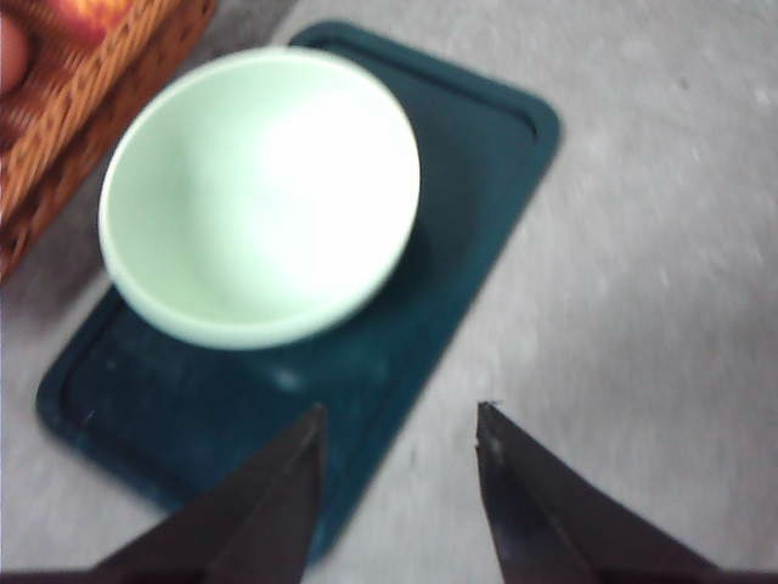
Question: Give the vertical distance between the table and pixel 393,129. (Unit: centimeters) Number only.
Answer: 5.7

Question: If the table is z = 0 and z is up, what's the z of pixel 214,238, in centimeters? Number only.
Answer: 1.8

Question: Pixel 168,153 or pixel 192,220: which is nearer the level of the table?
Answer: pixel 192,220

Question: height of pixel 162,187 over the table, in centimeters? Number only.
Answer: 4.4

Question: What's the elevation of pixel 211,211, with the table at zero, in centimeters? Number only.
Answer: 2.2

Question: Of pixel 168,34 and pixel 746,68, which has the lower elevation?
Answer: pixel 746,68

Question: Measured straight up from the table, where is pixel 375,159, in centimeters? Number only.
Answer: 3.8

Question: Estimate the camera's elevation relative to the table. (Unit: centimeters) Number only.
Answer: 25.6

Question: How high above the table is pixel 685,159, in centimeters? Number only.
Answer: 0.0

